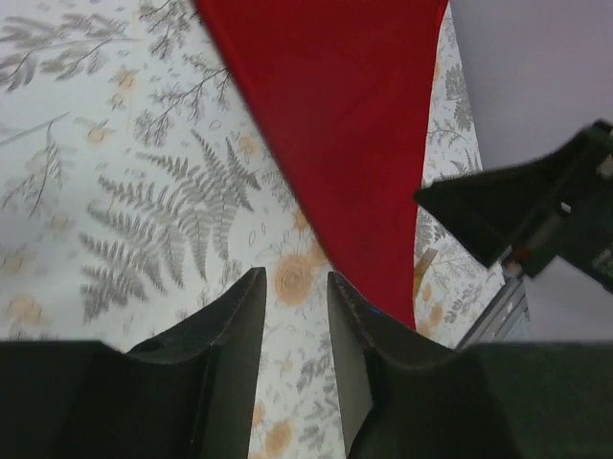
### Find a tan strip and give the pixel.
(421,271)

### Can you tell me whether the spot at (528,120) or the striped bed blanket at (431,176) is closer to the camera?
No striped bed blanket in this image.

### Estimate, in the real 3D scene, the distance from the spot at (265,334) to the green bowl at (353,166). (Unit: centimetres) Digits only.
Green bowl not found.

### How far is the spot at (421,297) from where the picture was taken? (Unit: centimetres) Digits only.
46.1

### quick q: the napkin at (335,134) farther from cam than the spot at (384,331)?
Yes.

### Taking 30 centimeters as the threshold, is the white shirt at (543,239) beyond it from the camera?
No white shirt in this image.

